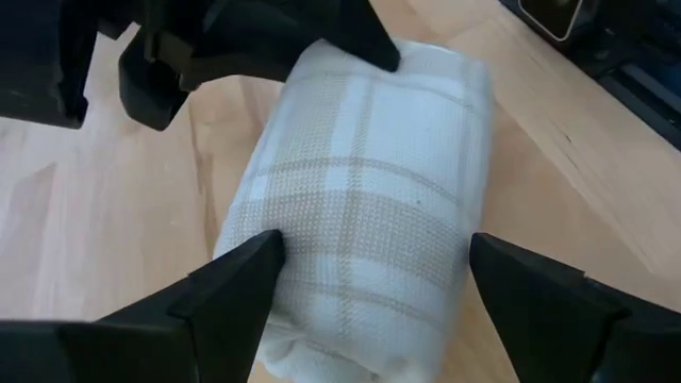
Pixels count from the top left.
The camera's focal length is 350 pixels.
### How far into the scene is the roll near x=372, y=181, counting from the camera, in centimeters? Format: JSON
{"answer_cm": 10.9}

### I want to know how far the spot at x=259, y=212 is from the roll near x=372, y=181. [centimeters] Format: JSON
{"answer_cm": 3.8}

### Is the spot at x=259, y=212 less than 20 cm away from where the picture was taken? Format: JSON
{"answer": true}

